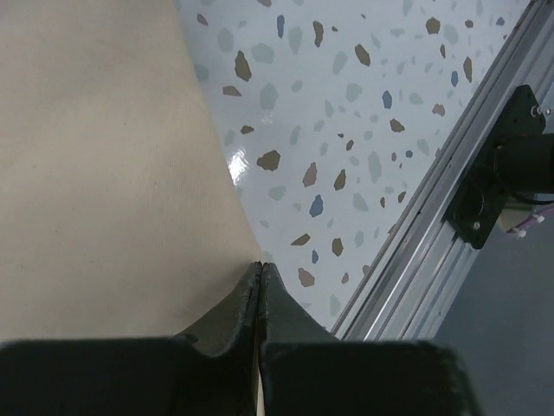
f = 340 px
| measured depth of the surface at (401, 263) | 33.5 cm |
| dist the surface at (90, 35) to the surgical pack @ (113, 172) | 5.6 cm |
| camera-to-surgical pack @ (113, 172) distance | 14.2 cm |
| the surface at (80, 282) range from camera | 14.1 cm |
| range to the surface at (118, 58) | 14.1 cm |
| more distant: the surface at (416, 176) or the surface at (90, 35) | the surface at (416, 176) |
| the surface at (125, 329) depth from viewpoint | 15.0 cm |
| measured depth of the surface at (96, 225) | 14.2 cm |
